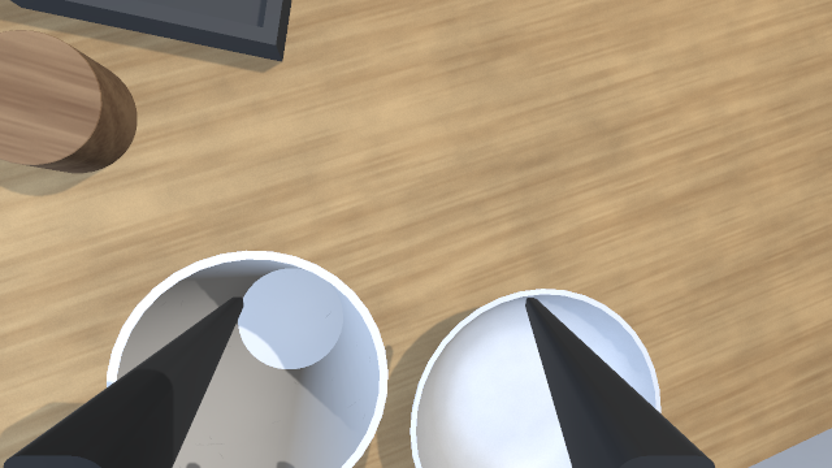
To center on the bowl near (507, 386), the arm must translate right.
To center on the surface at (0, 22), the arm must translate left.
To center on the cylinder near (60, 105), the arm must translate left.
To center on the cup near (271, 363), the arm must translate left.
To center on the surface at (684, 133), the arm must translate right.
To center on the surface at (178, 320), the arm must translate left.
